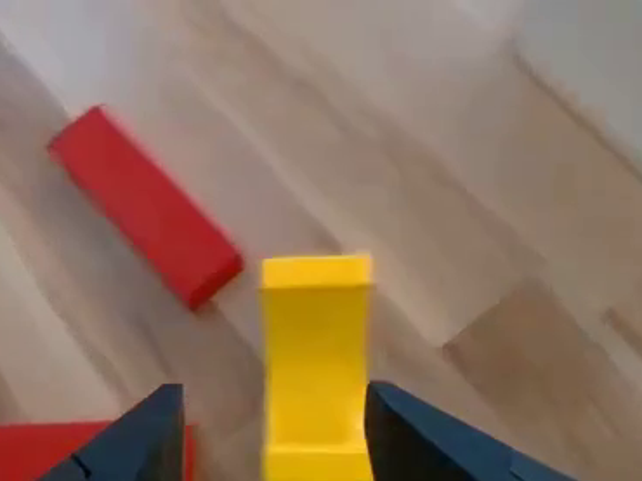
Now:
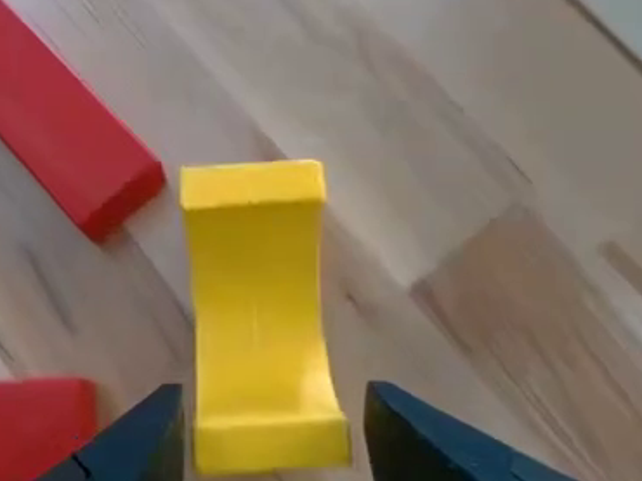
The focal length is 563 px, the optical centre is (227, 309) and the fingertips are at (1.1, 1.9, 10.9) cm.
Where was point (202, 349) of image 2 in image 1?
[273, 396]
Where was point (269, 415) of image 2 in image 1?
[325, 445]
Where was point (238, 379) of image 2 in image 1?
[300, 418]
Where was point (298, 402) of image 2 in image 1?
[348, 435]
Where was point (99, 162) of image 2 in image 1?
[195, 253]
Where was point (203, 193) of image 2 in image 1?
[278, 279]
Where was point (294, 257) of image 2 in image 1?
[346, 326]
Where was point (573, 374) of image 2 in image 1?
[577, 416]
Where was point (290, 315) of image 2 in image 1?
[342, 371]
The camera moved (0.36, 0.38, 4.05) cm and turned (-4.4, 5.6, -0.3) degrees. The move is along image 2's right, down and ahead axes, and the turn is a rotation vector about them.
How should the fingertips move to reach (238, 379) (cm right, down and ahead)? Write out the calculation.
In image 1: (300, 418)
Lens distortion: small
Without the rotation = (300, 418) rotated by (4.4, -5.6, 0.3) degrees = (244, 373)
Disparity in x = 244 - 238 = 6 px, too small to triangulate
Depth by eye: about 11.6 cm
Right of the camera = (x - centre x) * depth / focal length = (238 - 227) * 11.6 / 563 = 0.2 cm
Down from the camera = (y - centre y) * depth / focal length = (379 - 309) * 11.6 / 563 = 1.4 cm
Offset = (right, down, depth) - fingertips = (0.2, 1.4, 11.6) - (1.1, 1.9, 10.9) = (-0.9, -0.5, 0.7) cm
Would the fingertips close on that exact spot? maybe
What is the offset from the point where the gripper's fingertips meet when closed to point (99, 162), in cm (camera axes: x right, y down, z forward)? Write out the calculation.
In image 1: (195, 253)
Lens distortion: small
Without the rotation = (195, 253) rotated by (4.4, -5.6, 0.3) degrees = (139, 208)
Disparity in y = 208 - 162 = 46 px
Pixels from centre = 208 - 309 = -101 px
Depth = (focal length * move down - pixels from centre * move ahead) / disparity = (563 * 0.38 - (-101) * 4.05) / 46 = (213.94 - (-409.05)) / 46 = 622.99 / 46 = 13.5 cm
Right of the camera = (x - centre x) * depth / focal length = (99 - 227) * 13.5 / 563 = -3.1 cm
Down from the camera = (y - centre y) * depth / focal length = (162 - 309) * 13.5 / 563 = -3.5 cm
Offset = (right, down, depth) - fingertips = (-3.1, -3.5, 13.5) - (1.1, 1.9, 10.9) = (-4.2, -5.4, 2.6) cm
Would the fingertips close on that exact spot? no
